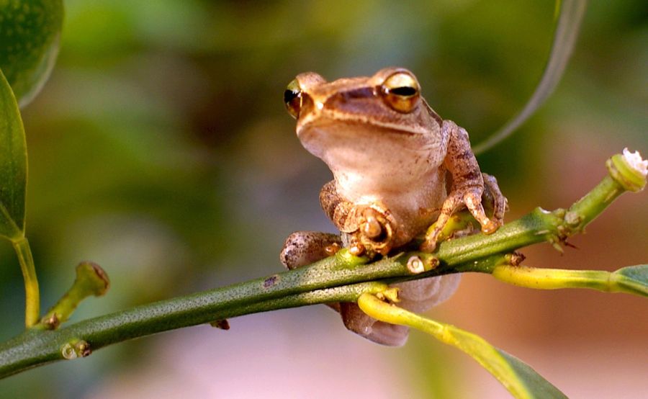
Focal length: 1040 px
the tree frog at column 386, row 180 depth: 16.8 centimetres
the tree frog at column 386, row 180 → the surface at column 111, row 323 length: 4.9 centimetres
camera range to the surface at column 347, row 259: 15.1 centimetres
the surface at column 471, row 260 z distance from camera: 14.5 centimetres
